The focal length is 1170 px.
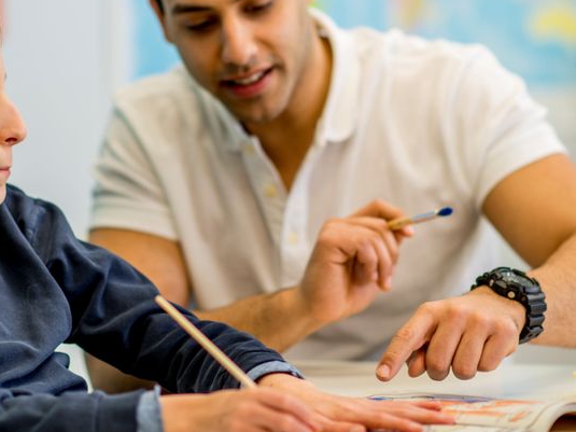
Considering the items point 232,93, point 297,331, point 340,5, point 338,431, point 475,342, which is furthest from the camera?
point 340,5

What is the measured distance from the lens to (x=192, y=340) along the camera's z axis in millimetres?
1237

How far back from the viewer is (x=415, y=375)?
1.15 m

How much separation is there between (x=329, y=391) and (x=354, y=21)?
194cm

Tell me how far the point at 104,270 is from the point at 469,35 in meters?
1.95

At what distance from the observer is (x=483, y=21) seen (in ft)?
9.97

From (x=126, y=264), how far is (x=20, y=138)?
0.24 m

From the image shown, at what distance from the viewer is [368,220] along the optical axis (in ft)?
4.82

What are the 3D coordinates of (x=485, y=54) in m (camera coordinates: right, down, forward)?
(0.34, -0.28, 1.99)

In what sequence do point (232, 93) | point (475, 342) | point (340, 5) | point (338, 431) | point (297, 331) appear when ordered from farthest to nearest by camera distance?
1. point (340, 5)
2. point (232, 93)
3. point (297, 331)
4. point (475, 342)
5. point (338, 431)

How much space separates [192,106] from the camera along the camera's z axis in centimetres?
202

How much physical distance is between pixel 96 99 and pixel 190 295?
1308mm

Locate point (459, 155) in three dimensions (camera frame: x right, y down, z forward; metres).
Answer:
(0.28, -0.10, 1.90)

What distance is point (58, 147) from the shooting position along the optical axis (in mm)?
3165

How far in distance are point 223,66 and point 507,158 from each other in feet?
1.53

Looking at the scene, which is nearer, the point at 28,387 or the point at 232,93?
the point at 28,387

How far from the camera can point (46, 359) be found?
1.18 metres

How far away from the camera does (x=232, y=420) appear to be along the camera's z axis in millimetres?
903

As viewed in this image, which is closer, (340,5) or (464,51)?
(464,51)

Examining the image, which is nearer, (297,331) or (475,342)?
(475,342)

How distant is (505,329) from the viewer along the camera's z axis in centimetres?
121

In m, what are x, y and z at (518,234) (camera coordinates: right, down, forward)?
(0.35, 0.03, 1.80)

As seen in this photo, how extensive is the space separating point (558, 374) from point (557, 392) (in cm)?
15
